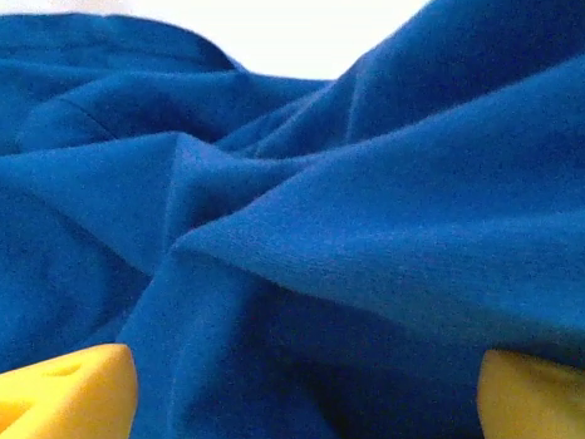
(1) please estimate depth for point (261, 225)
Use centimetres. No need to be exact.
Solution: Roughly 9 cm from the viewpoint.
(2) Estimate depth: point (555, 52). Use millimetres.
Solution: I'd say 82 mm.
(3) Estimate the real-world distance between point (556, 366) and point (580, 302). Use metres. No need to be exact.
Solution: Close to 0.02 m.
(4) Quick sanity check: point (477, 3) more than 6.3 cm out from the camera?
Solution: Yes
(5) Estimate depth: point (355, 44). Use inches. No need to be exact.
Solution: Approximately 13 in.
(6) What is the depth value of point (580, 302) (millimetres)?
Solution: The depth is 66 mm.
